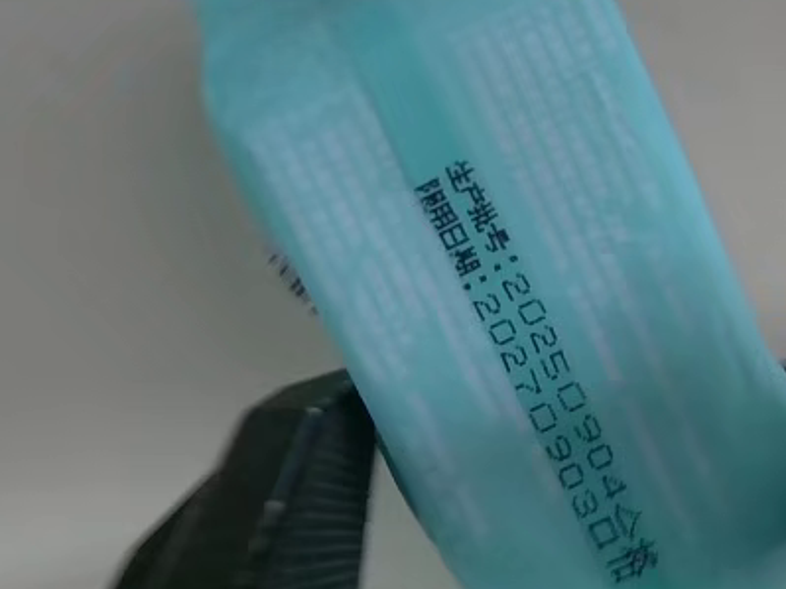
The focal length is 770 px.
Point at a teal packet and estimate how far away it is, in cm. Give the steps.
Location: (442, 123)
Edges: (358, 389), (710, 221)
Apparent span = √((710 − 358)² + (389 − 221)²) = 390 px
Physical span ≈ 4.1 cm
Depth = focal length × physical span ÷ apparent span = 770 × 4.1 ÷ 390 = 8.1 cm
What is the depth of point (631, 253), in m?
0.080
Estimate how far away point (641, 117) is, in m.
0.080
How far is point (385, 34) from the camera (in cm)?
7.9
